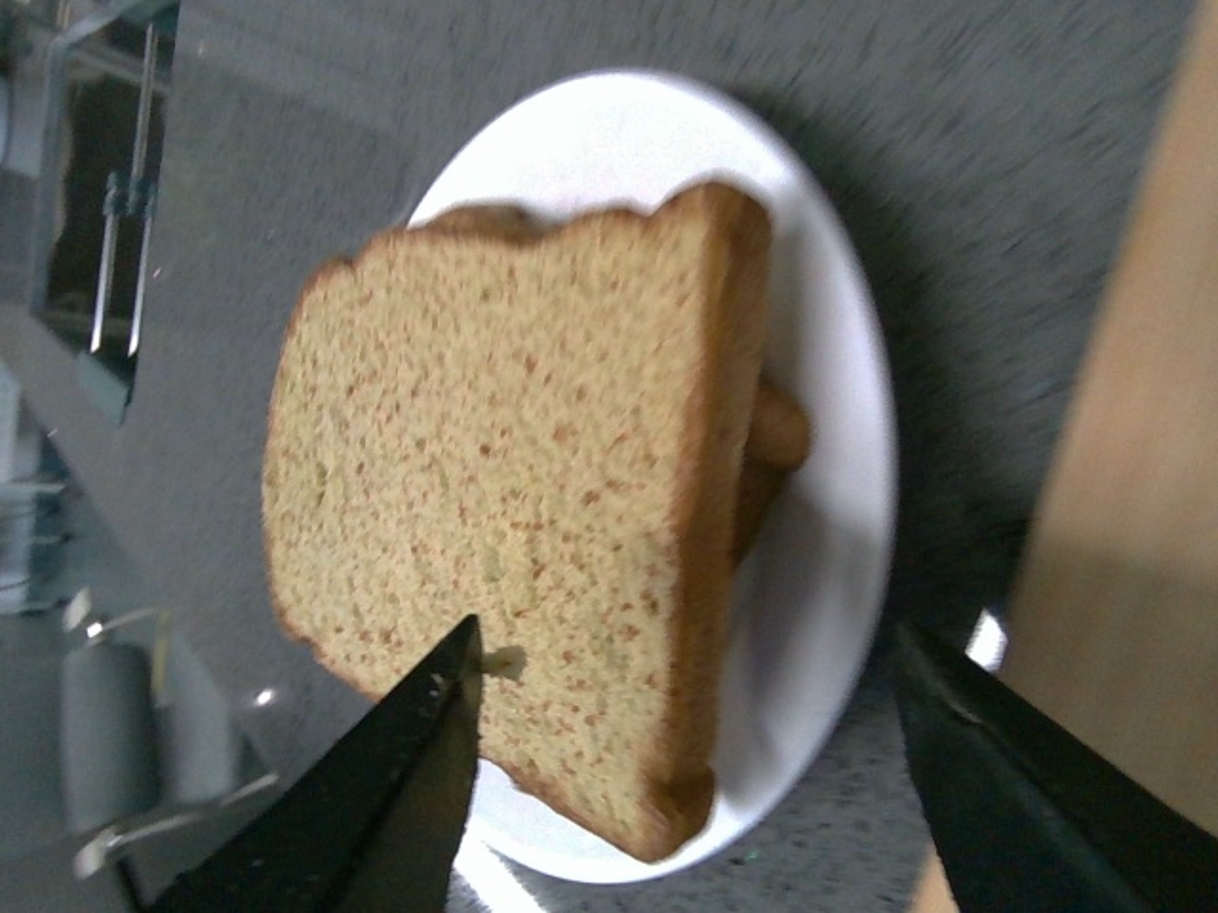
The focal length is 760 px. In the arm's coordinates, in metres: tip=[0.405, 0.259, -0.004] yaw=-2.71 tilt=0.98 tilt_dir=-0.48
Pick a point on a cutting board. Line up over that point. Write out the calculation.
Cutting board: at (1114, 600)
Going straight down, the gripper lands at: (853, 632)
Error right in the image ≈ 0.041 m
Error up in the image ≈ 0.006 m
Image right, in the arm's axes = (cos(yaw), sin(yaw)) = (cos(-2.71), sin(-2.71)) = (-0.908, -0.418)
Image up, in the arm's axes = (-sin(yaw), cos(yaw)) = (0.418, -0.908)
Move = error right * image right + error up * image up = 0.041 * (-0.908, -0.418) + 0.006 * (0.418, -0.908) = (-0.035, -0.023) m
Goal = tip + move = (0.405, 0.259) + (-0.035, -0.023) = (0.370, 0.236) m
Distance to move = sqrt((-0.035)^2 + (-0.023)^2) = 0.042 m
Lined up before the move (within 0.02 m)? 0.042 >= 0.02, so no
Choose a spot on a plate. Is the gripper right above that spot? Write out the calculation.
Plate: at (619, 137)
Going straight down, the gripper lands at: (853, 632)
Error right in the image ≈ -0.053 m
Error up in the image ≈ 0.122 m
Image right, in the arm's axes = (cos(yaw), sin(yaw)) = (cos(-2.71), sin(-2.71)) = (-0.908, -0.418)
Image up, in the arm's axes = (-sin(yaw), cos(yaw)) = (0.418, -0.908)
Move = error right * image right + error up * image up = -0.053 * (-0.908, -0.418) + 0.122 * (0.418, -0.908) = (0.099, -0.089) m
Goal = tip + move = (0.405, 0.259) + (0.099, -0.089) = (0.504, 0.170) m
Distance to move = sqrt(0.099^2 + (-0.089)^2) = 0.133 m
Lined up (within 0.02 m)? 0.133 >= 0.02, so no
